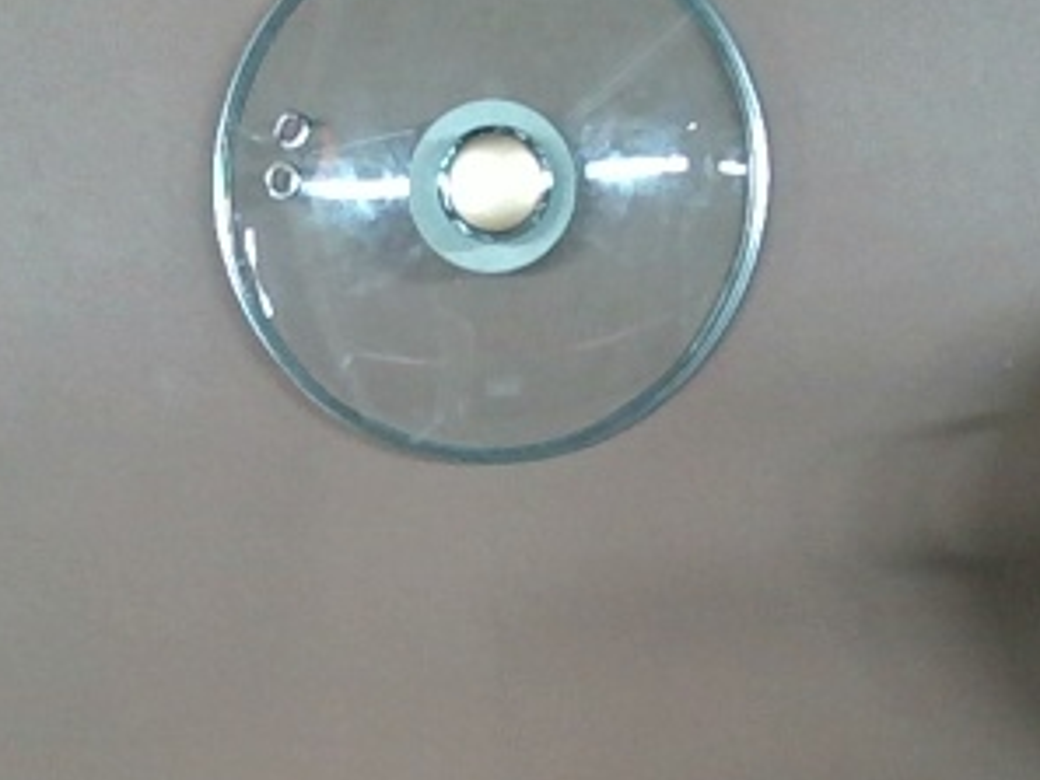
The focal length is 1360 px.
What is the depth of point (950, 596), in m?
0.637
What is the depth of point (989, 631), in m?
0.640
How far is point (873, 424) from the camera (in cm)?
62.1
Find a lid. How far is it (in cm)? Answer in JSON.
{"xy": [491, 145], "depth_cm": 56.1}
